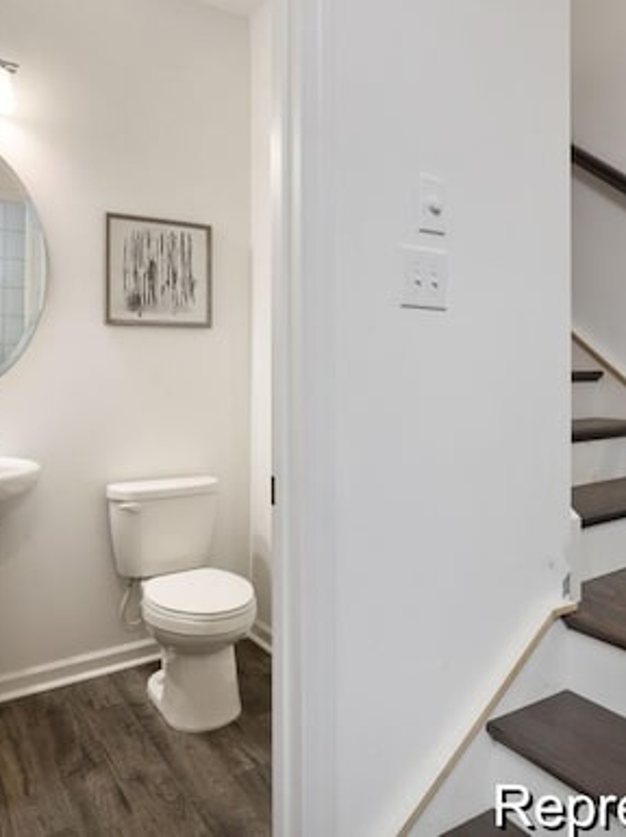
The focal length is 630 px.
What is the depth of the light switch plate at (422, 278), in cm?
132.3
